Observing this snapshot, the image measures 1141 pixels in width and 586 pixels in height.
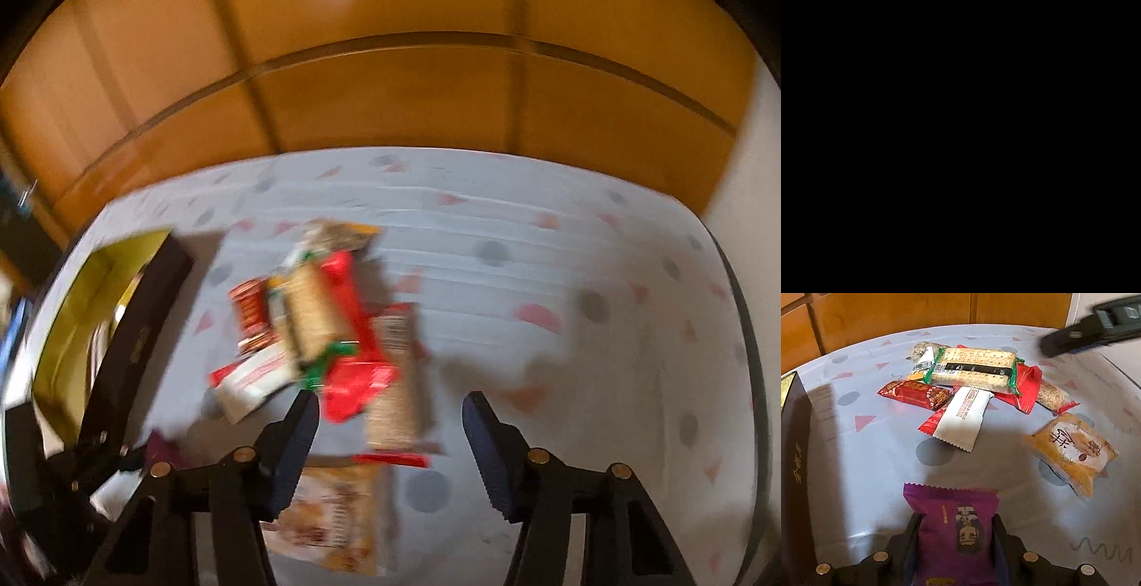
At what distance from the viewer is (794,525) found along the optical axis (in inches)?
3.16

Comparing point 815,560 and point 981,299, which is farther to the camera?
point 981,299

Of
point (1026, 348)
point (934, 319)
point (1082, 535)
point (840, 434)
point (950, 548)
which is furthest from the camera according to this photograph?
point (934, 319)

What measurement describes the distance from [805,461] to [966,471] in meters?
0.147

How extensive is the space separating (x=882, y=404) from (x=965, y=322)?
399 mm

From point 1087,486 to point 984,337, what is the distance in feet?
1.177

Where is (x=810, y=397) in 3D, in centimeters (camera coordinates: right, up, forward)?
(-21.5, 6.9, 22.1)

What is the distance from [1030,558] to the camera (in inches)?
2.65

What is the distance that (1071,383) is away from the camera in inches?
10.78

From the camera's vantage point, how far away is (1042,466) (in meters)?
0.154

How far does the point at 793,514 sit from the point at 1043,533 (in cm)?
16.9

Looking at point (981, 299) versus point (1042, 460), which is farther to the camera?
point (981, 299)

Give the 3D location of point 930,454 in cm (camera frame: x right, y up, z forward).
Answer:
(-2.5, -1.2, 15.8)

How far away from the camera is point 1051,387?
205 mm

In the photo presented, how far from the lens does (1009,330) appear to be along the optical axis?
439 millimetres

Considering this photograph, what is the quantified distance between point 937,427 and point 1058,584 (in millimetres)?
140

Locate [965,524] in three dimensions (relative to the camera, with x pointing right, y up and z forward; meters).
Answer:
(0.002, -0.043, 0.095)

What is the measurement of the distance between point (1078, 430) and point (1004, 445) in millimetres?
74

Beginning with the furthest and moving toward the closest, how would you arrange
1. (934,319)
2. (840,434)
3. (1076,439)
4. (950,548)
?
1. (934,319)
2. (840,434)
3. (1076,439)
4. (950,548)

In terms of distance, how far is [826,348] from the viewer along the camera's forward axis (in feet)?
1.177

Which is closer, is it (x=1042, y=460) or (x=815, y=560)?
(x=815, y=560)

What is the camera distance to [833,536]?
10.3cm

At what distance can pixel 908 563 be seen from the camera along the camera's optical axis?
6.8 centimetres
